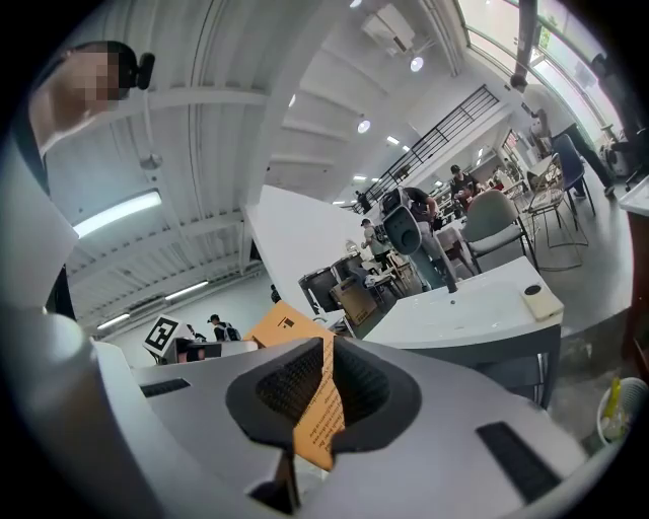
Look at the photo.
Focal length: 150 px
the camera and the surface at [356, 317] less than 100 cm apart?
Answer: no
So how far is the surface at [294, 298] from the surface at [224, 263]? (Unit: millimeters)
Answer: About 2411 mm.
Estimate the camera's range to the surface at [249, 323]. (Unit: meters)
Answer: About 3.735 m from the camera.
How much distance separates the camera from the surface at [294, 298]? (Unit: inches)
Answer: Looks like 91.3 in.
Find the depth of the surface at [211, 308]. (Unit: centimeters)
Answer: About 350.1 cm from the camera.
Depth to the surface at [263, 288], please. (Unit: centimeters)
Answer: 431.7 cm or so.
